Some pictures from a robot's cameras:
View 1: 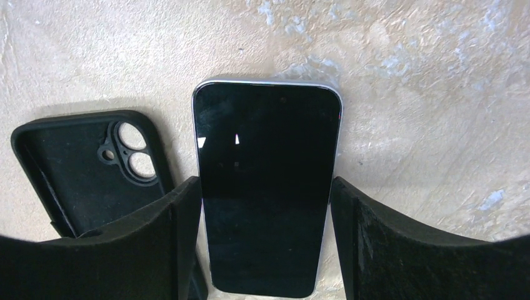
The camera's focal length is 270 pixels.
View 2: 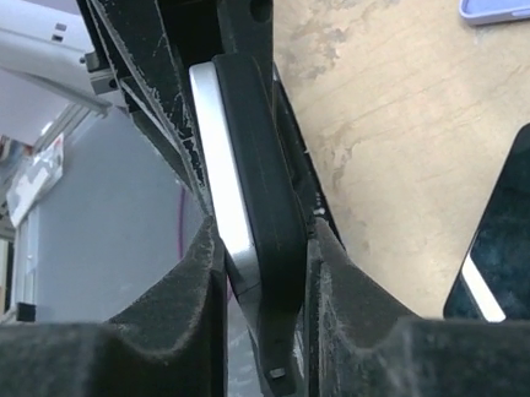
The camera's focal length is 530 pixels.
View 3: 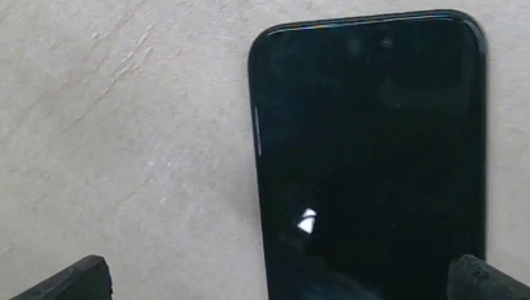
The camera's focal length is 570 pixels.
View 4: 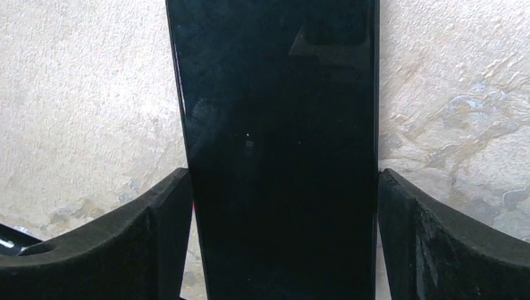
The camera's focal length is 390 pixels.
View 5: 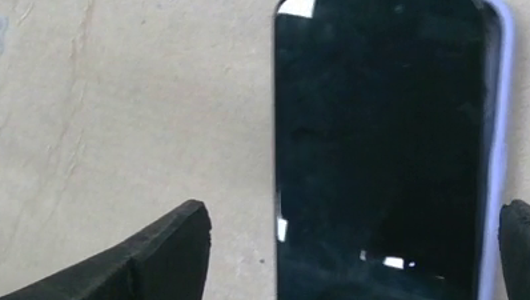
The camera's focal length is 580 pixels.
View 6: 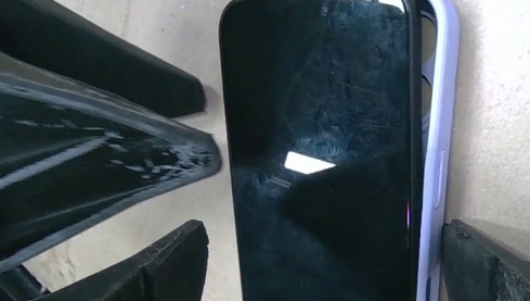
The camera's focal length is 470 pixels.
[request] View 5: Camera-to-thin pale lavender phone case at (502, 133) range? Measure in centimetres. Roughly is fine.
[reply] 18 cm
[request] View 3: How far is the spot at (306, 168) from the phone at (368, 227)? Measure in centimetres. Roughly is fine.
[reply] 3 cm
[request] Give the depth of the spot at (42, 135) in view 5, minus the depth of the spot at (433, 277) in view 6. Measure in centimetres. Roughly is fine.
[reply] 14 cm
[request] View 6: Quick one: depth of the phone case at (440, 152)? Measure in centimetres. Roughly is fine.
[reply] 13 cm
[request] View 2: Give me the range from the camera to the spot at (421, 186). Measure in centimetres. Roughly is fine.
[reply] 40 cm
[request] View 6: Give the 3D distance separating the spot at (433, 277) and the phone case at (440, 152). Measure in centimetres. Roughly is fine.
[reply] 4 cm
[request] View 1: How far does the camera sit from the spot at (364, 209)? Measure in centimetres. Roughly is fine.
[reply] 10 cm
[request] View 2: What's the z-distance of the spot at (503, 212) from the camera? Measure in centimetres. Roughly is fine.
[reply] 34 cm
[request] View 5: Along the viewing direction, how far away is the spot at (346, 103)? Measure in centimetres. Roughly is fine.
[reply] 20 cm
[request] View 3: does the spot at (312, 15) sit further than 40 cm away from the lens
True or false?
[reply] false
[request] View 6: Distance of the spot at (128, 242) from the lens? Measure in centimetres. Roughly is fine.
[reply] 27 cm
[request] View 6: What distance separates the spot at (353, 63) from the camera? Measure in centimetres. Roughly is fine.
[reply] 14 cm
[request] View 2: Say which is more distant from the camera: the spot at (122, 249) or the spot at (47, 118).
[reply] the spot at (47, 118)
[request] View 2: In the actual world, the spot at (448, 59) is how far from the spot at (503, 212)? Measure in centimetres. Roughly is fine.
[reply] 14 cm
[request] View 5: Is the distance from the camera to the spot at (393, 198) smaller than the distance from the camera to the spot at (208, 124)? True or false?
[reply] true
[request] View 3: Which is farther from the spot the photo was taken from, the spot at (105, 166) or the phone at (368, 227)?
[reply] the spot at (105, 166)
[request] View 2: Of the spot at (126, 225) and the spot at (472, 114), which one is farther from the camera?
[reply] the spot at (126, 225)
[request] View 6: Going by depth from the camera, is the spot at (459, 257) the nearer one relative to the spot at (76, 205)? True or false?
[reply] true
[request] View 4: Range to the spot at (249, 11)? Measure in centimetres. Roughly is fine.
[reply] 13 cm
